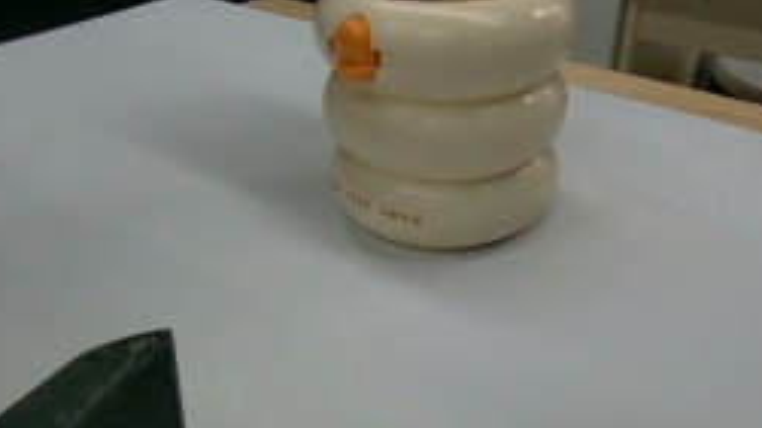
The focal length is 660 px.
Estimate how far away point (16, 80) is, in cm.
44.3
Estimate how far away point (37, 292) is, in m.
0.263
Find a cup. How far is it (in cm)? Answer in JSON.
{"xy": [441, 98], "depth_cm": 23.9}
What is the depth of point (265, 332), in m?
0.245
